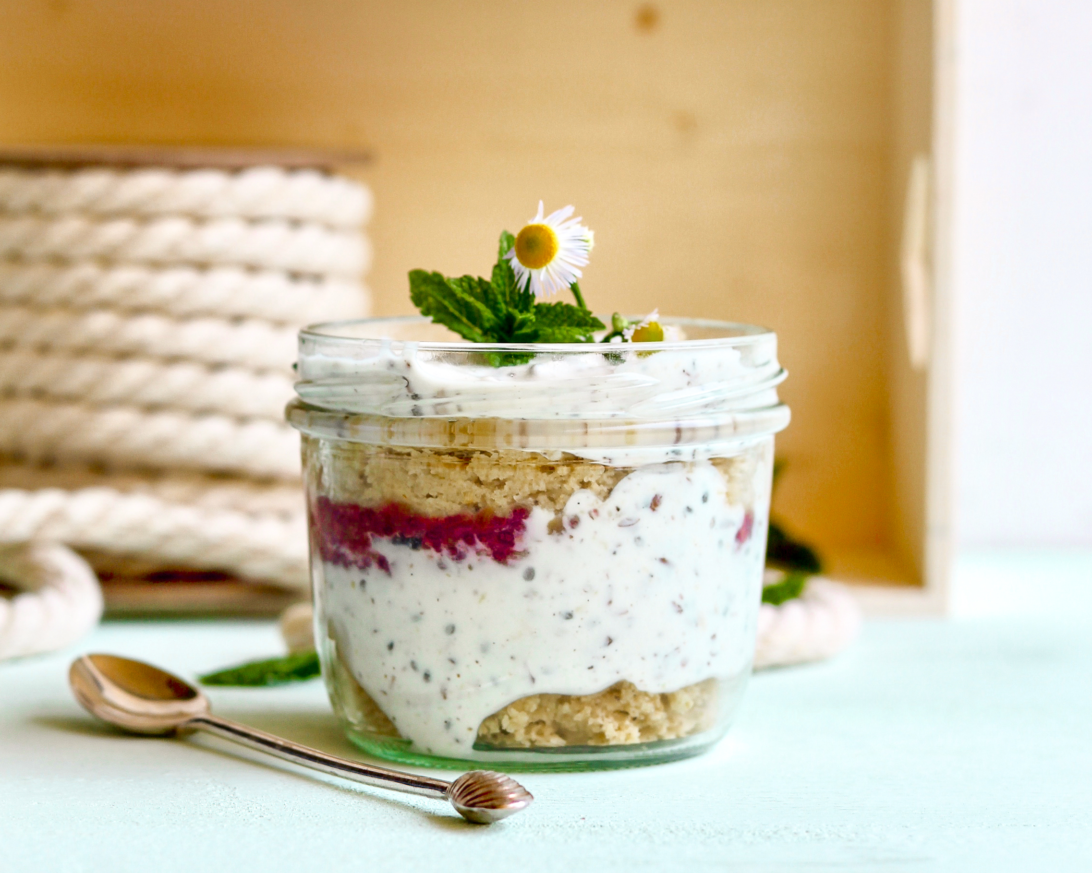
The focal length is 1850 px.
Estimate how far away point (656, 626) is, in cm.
33.6
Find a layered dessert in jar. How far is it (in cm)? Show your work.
Pixel: (537, 537)
Endpoints: (310, 537), (764, 532)
Span in pixels = √((764 − 310)² + (537 − 532)²) = 454 px
Actual span ≈ 8.2 cm
Distance = focal length × actual span / span in pixels = 1850 × 8.2 / 454 = 33.4 cm
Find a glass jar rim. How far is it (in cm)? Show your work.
Pixel: (450, 347)
Endpoints: (299, 337), (771, 337)
Span in pixels = 771 − 299 = 472 px
Actual span ≈ 8.9 cm
Distance = focal length × actual span / span in pixels = 1850 × 8.9 / 472 = 34.9 cm
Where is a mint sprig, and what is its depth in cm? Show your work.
Pixel: (499, 309)
Endpoints: (409, 287), (602, 328)
Span in pixels = √((602 − 409)² + (328 − 287)²) = 197 px
Actual span ≈ 3.7 cm
Distance = focal length × actual span / span in pixels = 1850 × 3.7 / 197 = 34.7 cm
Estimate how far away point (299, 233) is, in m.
0.476
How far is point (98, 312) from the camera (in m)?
0.471
